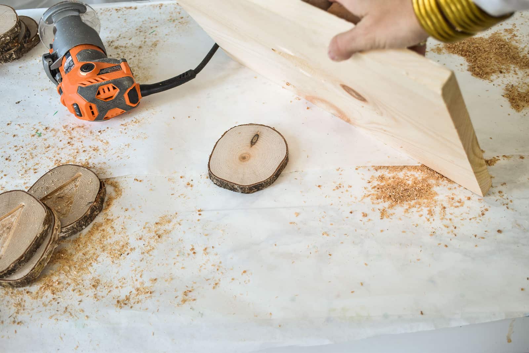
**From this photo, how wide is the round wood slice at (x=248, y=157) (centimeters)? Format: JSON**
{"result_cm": 9.5}

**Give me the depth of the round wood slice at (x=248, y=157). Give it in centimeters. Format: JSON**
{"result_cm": 63.7}

